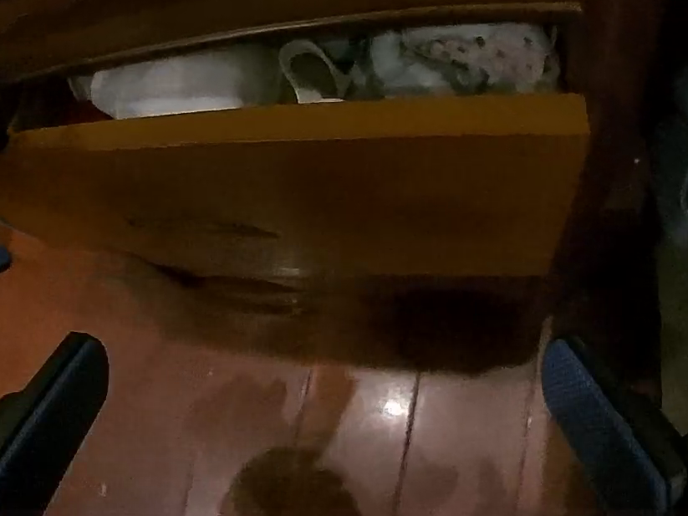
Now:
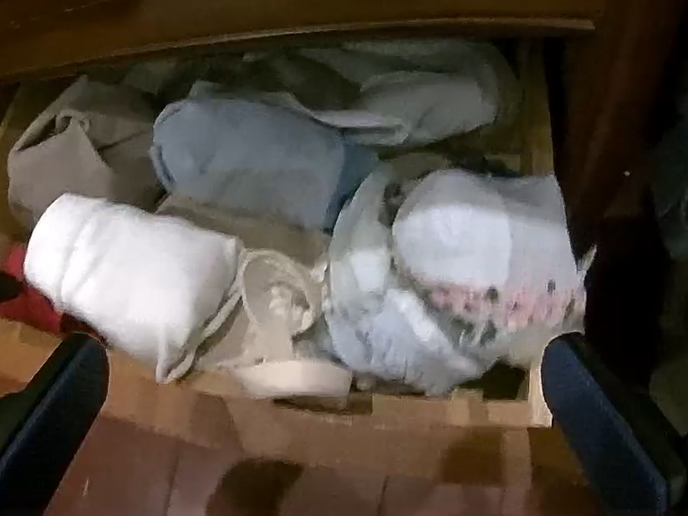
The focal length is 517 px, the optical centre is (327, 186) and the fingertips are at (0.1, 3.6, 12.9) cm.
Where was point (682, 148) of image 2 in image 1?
[677, 133]
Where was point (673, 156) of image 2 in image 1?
[668, 142]
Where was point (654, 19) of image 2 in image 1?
[643, 0]
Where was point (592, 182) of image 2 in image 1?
[588, 171]
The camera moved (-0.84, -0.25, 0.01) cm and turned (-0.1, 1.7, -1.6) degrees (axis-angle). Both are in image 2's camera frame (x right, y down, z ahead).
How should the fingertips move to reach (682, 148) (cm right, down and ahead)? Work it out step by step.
In image 1: (677, 133)
Lens distortion: too large to triangulate
Depth by eye ~ 16.1 cm
Right of the camera ~ 13.4 cm
Down from the camera ~ -1.5 cm
From the fingertips = (right, down, depth) - fingertips = (13.4, -1.5, 16.1) - (0.1, 3.6, 12.9) = (13.3, -5.1, 3.2) cm
Between the fingers? no
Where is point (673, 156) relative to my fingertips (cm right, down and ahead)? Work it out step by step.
In image 1: (668, 142)
Lens distortion: too large to triangulate
Depth by eye ~ 17.3 cm
Right of the camera ~ 13.9 cm
Down from the camera ~ -1.2 cm
From the fingertips = (right, down, depth) - fingertips = (13.9, -1.2, 17.3) - (0.1, 3.6, 12.9) = (13.8, -4.8, 4.4) cm
Between the fingers? no
